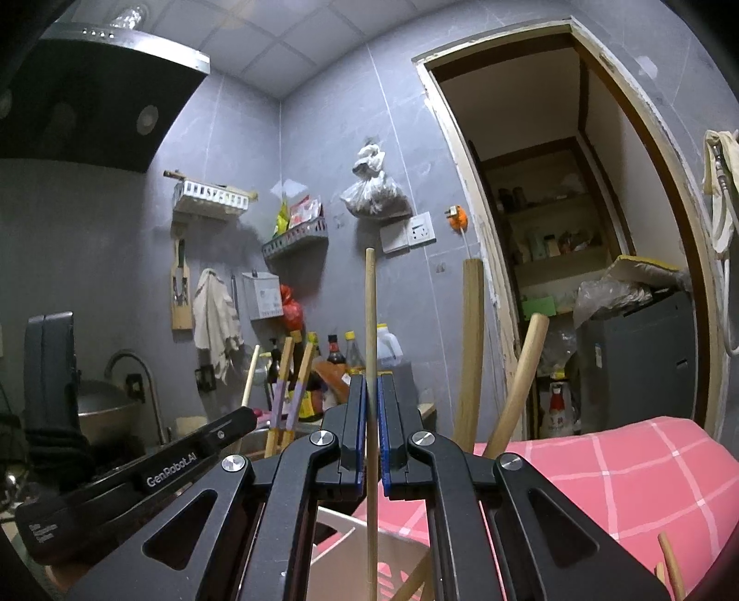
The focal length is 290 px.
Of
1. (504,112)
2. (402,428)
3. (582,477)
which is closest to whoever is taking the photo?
(402,428)

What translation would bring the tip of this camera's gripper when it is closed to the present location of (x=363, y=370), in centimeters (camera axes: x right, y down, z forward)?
(-1.1, 15.3, 74.0)

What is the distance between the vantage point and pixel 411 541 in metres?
0.097

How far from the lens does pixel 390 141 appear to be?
85.6 cm

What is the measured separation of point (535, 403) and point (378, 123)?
1.627 m

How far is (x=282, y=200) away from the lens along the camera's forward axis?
1149mm

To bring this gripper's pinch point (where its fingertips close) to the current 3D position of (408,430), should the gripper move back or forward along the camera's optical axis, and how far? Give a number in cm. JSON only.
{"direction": "back", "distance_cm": 4.7}

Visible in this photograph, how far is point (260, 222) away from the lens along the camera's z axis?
104.1 centimetres

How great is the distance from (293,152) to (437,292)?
36.35 inches

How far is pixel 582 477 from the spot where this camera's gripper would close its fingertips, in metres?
0.304

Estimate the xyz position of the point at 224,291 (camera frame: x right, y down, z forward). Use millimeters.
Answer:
(-462, -58, 838)

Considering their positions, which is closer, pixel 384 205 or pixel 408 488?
pixel 408 488

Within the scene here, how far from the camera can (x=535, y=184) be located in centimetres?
167.3

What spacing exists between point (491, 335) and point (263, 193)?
101.6cm

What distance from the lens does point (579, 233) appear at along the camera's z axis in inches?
59.34

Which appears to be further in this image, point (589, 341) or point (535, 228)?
point (535, 228)

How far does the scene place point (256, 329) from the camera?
94.4 centimetres

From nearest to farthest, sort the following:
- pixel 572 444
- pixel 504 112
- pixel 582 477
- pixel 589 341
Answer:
1. pixel 582 477
2. pixel 572 444
3. pixel 589 341
4. pixel 504 112

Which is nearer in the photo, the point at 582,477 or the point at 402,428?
the point at 402,428

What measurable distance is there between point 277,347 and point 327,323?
199 mm

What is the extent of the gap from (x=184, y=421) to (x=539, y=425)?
179.9cm

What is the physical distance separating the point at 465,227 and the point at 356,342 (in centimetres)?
48.9

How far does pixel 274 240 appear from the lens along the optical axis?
993 mm

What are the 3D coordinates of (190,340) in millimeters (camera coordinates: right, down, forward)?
(-527, 93, 731)

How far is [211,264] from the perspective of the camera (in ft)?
2.733

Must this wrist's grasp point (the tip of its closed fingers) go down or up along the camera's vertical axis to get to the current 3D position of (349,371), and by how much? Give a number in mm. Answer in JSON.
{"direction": "down", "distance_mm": 157}

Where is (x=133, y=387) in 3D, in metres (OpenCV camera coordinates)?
(-0.601, 0.202, 0.525)
